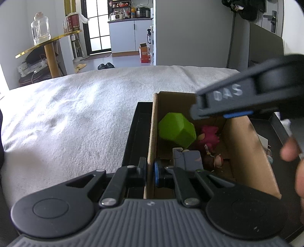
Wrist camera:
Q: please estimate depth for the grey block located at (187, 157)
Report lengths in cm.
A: approx. 19.7 cm
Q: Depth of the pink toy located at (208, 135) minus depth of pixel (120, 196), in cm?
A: approx. 17.1 cm
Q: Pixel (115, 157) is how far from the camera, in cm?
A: approx. 25.1 cm
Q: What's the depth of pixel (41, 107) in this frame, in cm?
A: approx. 42.2 cm
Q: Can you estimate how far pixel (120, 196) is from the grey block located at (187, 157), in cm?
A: approx. 15.1 cm
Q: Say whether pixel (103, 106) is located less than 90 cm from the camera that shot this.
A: yes
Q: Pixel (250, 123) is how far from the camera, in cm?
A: approx. 17.2 cm
